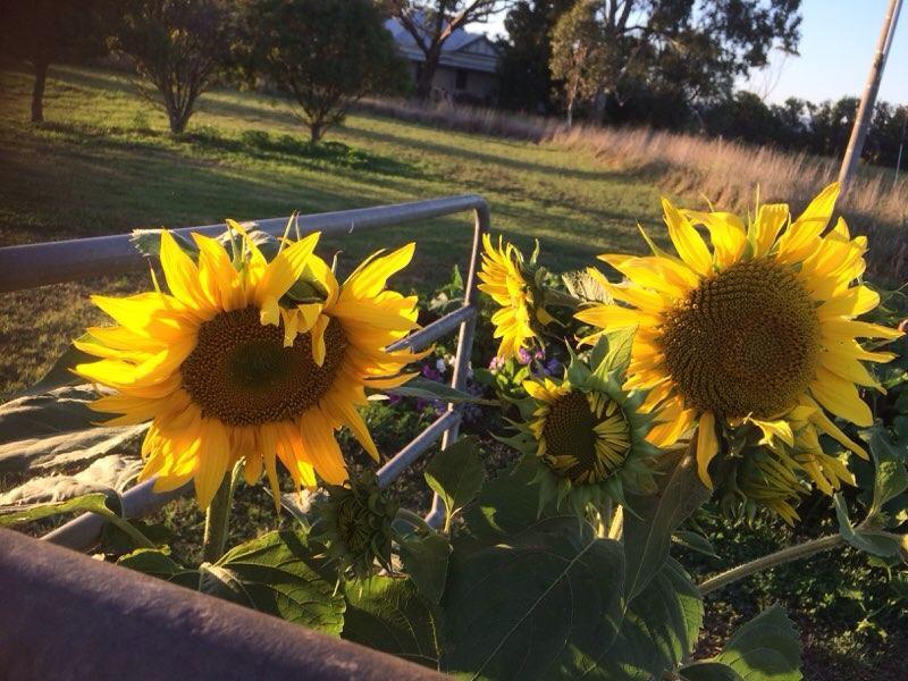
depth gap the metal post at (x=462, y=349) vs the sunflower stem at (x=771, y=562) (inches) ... 29
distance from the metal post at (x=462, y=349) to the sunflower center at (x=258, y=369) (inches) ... 37
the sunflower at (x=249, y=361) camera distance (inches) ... 33
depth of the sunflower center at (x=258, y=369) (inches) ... 33
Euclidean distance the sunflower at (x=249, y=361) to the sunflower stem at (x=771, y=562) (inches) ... 18
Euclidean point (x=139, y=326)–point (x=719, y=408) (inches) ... 15
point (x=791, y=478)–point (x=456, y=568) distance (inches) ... 9
